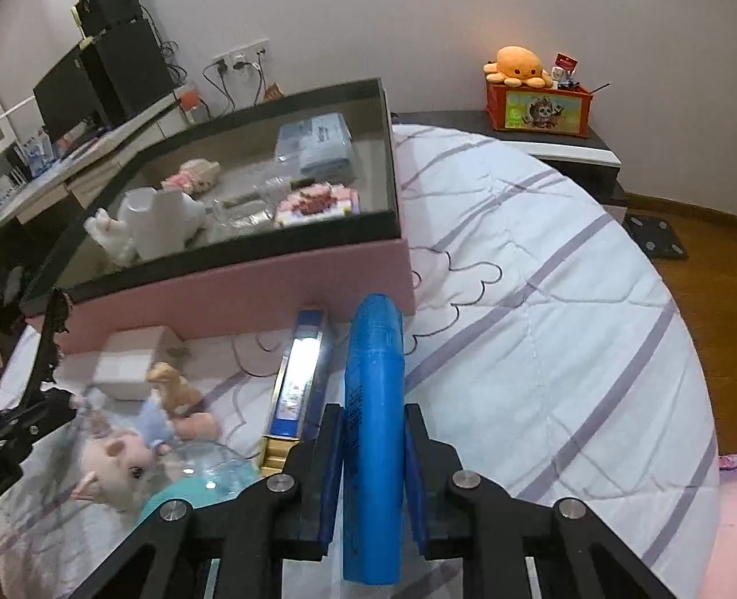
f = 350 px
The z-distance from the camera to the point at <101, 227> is 22 cm.
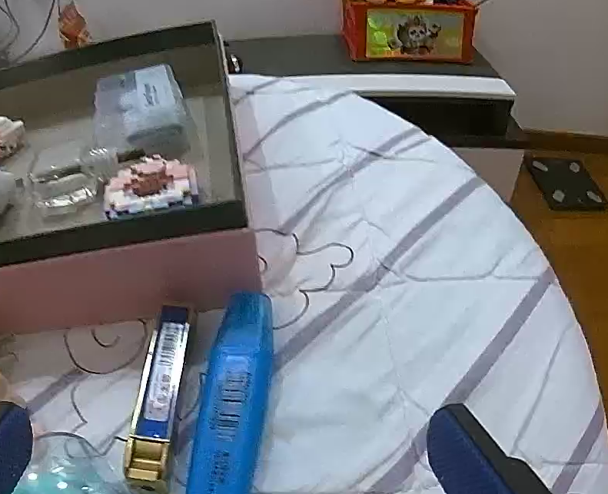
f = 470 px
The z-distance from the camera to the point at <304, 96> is 35 cm.
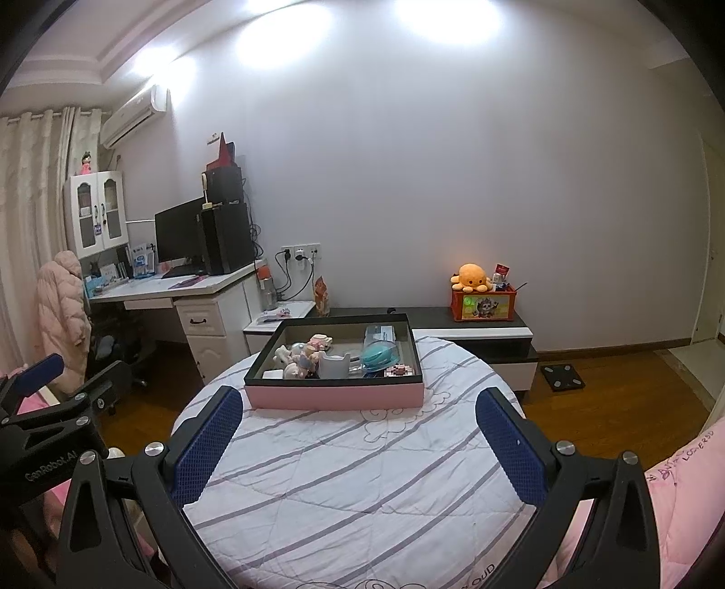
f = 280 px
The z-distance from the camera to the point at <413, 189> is 135 cm.
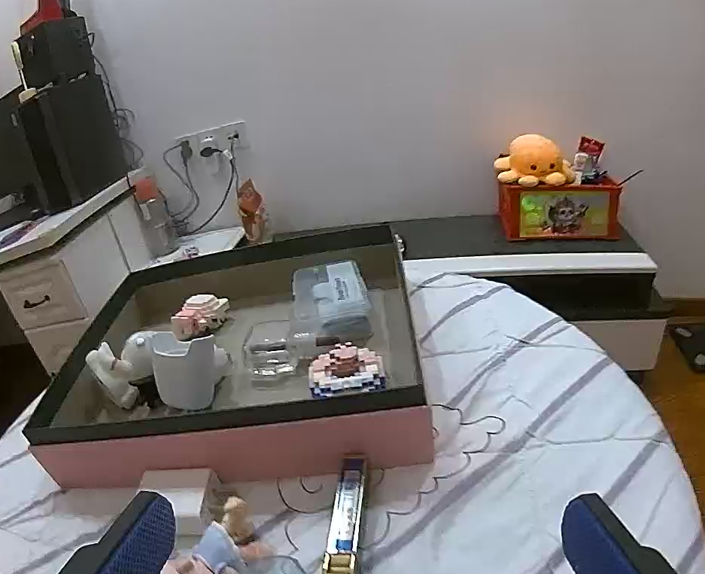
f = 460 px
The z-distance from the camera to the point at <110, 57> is 124 cm.
